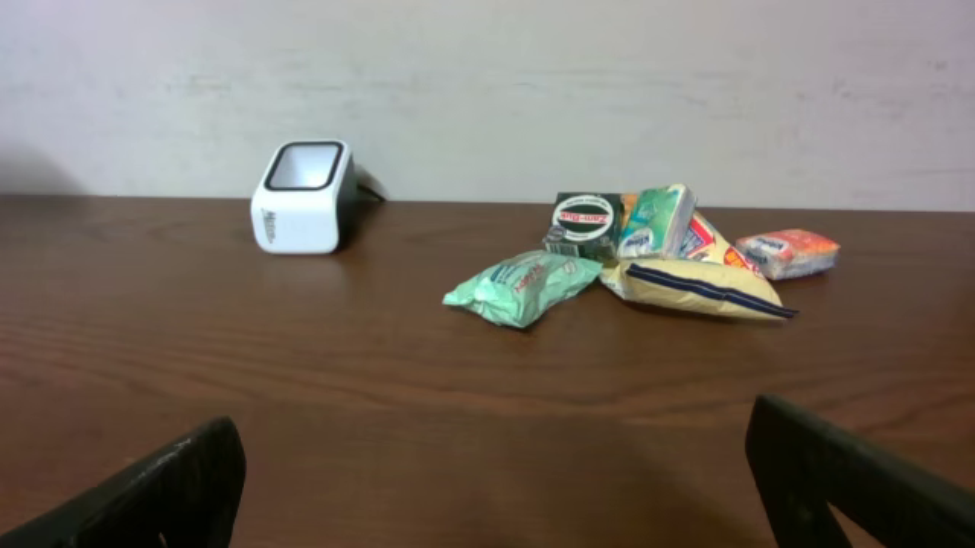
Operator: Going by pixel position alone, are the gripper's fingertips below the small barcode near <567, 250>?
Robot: yes
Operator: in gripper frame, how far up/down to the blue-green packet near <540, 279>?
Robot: down by 10.5 centimeters
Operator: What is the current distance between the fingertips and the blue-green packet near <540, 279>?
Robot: roughly 32.2 centimeters
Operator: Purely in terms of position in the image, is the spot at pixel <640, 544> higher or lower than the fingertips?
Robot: lower
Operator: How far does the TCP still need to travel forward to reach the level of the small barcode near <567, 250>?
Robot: roughly 33.8 centimeters
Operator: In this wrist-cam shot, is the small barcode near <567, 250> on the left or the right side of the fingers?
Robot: right
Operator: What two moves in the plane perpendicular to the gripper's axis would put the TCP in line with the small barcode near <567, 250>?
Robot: right by 7.3 centimeters and down by 9.4 centimeters
